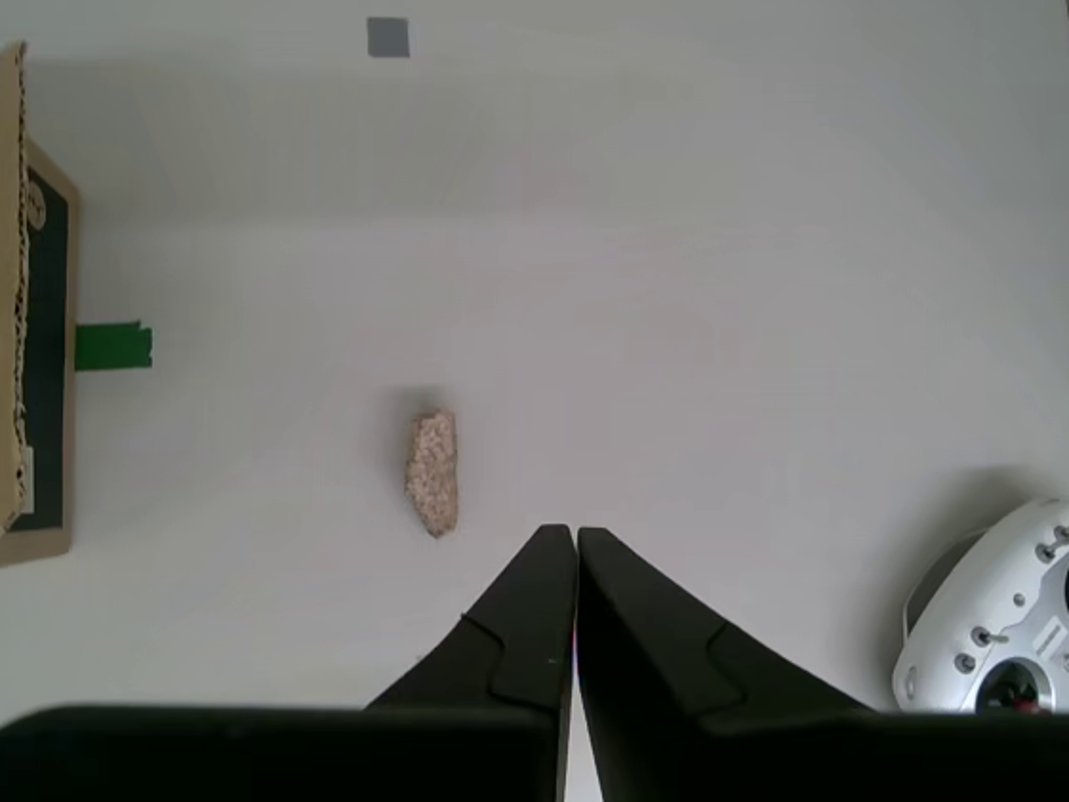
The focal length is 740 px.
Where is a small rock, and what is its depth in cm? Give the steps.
Location: (433, 437)
Opposite edges: (430, 416), (433, 536)
Apparent size = sqrt((433 - 430)^2 + (536 - 416)^2) = 120 px
Physical size ≈ 6.7 cm
Distance from the camera = focal length * physical size / apparent size = 740 * 6.7 / 120 = 41.3 cm
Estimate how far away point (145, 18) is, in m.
0.418
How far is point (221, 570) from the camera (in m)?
0.399
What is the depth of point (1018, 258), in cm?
50.3
